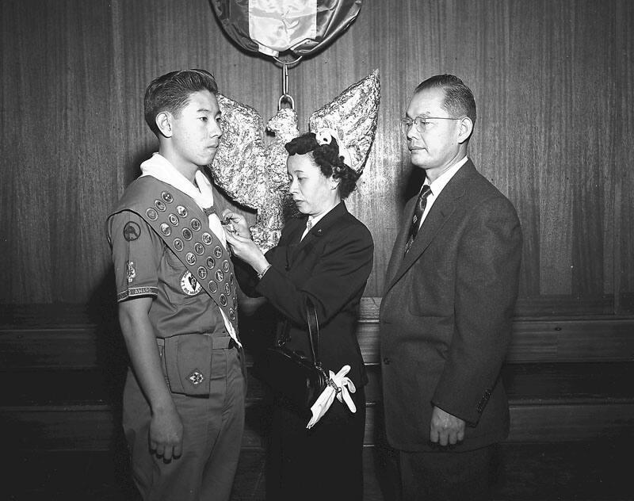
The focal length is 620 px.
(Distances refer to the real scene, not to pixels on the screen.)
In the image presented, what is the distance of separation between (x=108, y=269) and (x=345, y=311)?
182cm

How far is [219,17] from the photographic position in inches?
119

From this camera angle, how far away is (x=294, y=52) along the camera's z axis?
10.0ft

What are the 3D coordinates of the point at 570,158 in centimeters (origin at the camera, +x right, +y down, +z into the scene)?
(128, -47, 314)

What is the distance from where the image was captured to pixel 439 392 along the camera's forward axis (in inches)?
59.4

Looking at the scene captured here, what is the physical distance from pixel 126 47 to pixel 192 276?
2.00 meters

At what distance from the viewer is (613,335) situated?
3.09m

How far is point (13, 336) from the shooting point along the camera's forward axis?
309cm

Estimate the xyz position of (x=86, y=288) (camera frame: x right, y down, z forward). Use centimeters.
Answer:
(-118, 20, 319)

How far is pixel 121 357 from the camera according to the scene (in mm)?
3098

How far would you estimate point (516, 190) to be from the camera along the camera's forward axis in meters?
3.16

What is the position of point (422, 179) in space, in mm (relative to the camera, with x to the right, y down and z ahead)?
(536, -362, 3182)

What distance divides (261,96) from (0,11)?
1.36 meters

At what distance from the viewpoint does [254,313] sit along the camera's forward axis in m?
3.11

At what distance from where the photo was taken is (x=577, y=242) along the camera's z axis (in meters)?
3.19

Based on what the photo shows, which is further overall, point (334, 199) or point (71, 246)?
point (71, 246)

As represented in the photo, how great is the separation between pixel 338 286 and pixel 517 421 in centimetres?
138

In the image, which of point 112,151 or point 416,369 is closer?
point 416,369

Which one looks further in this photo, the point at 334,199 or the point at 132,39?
the point at 132,39

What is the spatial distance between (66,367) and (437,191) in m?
2.26

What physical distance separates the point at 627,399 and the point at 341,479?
1508mm
